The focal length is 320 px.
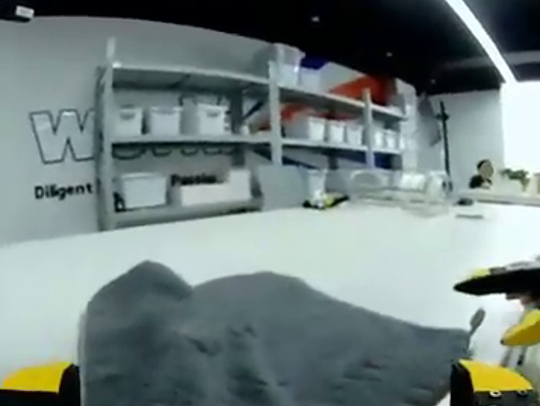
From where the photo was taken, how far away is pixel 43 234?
222.0cm

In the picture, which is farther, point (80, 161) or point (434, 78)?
point (434, 78)

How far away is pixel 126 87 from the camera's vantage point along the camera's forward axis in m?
2.574

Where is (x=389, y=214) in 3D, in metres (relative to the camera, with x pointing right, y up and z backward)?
(0.492, -0.041, -1.262)

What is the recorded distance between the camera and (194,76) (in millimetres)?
2588

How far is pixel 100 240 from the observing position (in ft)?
3.018

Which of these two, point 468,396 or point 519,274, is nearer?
point 468,396

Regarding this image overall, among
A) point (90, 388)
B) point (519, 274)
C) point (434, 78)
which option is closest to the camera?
point (90, 388)

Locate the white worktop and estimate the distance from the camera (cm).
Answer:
[380, 253], 65.3 cm

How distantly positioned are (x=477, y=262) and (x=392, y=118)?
188.91 inches

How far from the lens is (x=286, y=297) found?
1.379 feet

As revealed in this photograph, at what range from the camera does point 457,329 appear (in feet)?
0.935

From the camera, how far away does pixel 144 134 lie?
8.071ft

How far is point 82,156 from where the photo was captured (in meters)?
2.432

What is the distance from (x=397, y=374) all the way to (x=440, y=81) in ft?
21.628

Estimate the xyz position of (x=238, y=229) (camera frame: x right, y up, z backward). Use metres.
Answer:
(-0.104, -0.086, -1.046)

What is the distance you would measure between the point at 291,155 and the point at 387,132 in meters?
1.587

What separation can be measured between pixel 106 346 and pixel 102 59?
300.9 centimetres
